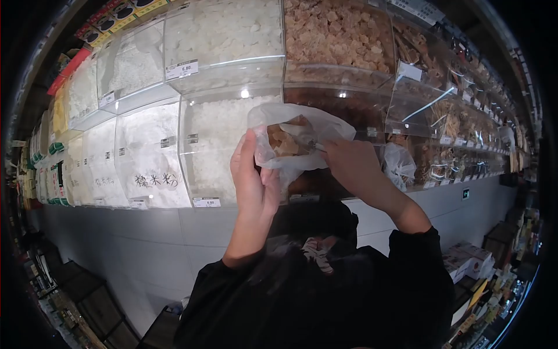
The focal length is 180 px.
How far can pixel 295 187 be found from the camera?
583mm

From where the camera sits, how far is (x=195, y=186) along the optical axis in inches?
24.18

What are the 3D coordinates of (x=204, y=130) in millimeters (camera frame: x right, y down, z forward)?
(-265, -177, 602)

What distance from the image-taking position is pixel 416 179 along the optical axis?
0.71m

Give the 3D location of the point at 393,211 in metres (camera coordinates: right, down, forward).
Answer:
(0.216, 0.060, 0.278)

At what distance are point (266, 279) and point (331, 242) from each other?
0.18m

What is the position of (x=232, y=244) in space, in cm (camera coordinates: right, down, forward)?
(-8.0, 12.0, 30.5)

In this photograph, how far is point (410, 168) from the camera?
0.63m

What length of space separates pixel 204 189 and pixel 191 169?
8.9 centimetres

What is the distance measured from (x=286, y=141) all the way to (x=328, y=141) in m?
0.12

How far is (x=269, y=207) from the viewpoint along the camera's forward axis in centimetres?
26.4

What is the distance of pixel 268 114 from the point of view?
0.25 metres

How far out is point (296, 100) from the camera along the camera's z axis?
0.55 m

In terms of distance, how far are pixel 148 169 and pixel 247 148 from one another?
59.2 centimetres

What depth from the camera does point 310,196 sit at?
0.60m

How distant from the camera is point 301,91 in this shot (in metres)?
0.55
